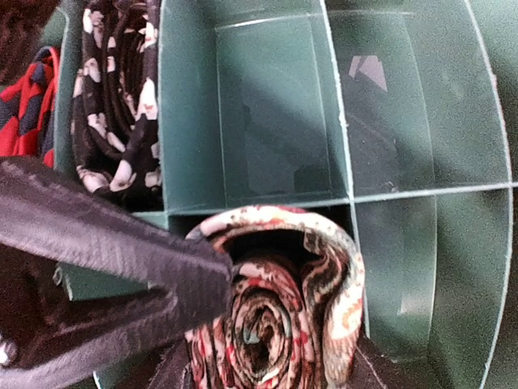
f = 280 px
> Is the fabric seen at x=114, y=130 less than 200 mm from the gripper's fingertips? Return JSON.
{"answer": true}
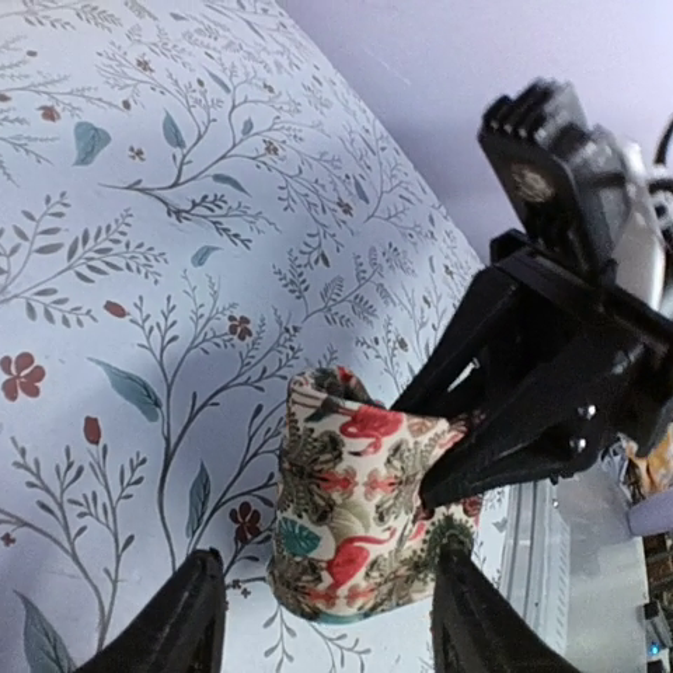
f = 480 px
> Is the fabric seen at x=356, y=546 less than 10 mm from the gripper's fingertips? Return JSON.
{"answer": false}
